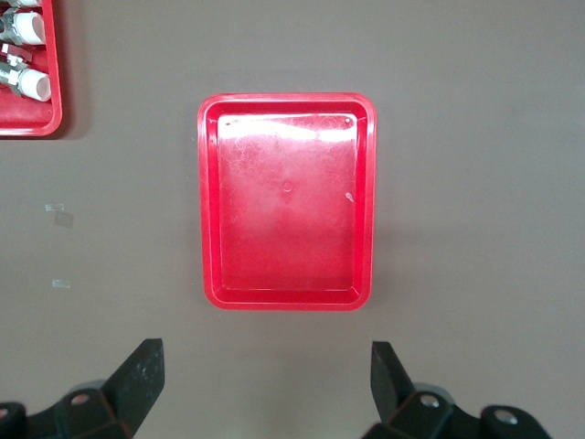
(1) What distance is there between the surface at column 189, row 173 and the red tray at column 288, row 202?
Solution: about 6.5 in
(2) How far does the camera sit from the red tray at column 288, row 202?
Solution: about 22.2 in
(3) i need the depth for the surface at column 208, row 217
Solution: about 21.4 in
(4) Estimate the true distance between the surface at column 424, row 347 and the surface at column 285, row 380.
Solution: about 9.6 in
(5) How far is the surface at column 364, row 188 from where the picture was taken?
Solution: about 21.1 in
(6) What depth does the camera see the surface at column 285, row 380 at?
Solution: about 24.1 in
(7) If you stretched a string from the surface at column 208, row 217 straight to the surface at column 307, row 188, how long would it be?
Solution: about 6.3 in
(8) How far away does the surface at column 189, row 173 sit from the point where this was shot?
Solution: about 22.2 in
